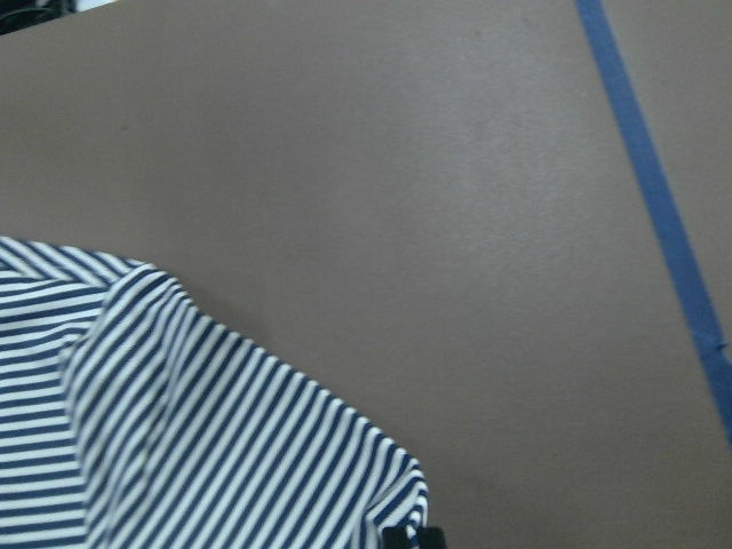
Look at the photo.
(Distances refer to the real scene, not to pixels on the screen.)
distance from pixel (x=192, y=175) to pixel (x=443, y=315)?
0.14 meters
distance from pixel (x=245, y=488) to pixel (x=129, y=188)?
0.16 meters
distance from pixel (x=400, y=70) to pixel (x=41, y=195)?
0.20 meters
I'd like the distance from the camera to pixel (x=192, y=175).
0.26 meters
Work out how much farther pixel (x=41, y=195) lies from the camera than pixel (x=245, y=488) does.
0.07 meters
I want to know how far pixel (x=459, y=285) is from the camera.
0.22 meters
